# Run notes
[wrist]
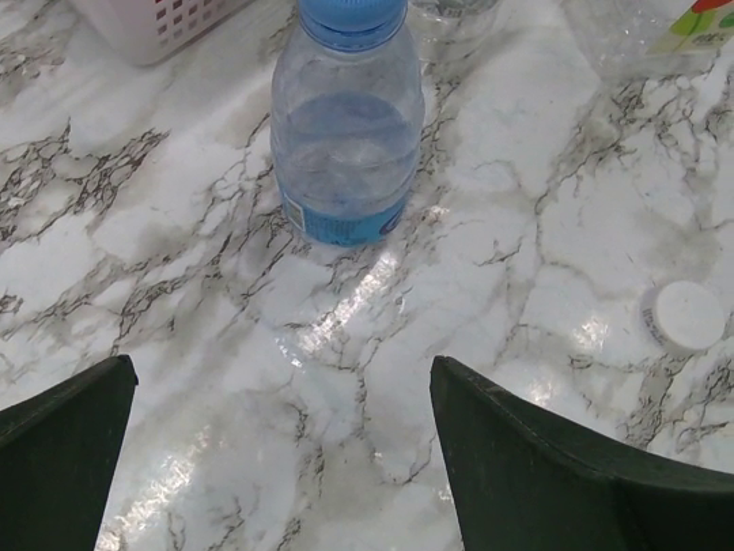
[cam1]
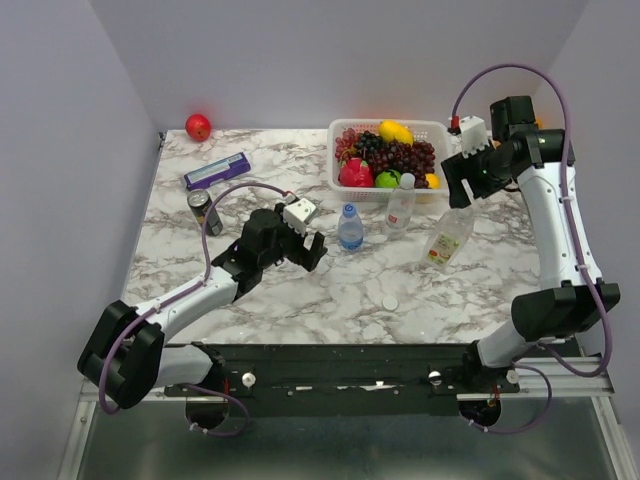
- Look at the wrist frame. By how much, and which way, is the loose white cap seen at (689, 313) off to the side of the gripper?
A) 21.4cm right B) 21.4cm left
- A
